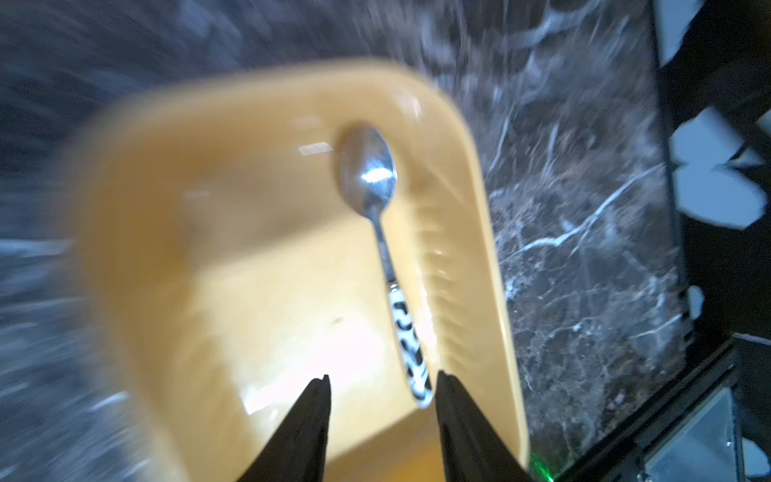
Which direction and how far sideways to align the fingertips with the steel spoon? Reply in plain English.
I'd say 0.8 cm left.
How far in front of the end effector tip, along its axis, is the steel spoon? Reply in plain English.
About 10.4 cm along the axis.
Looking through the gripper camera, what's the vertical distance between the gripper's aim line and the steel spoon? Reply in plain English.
4.6 cm up.
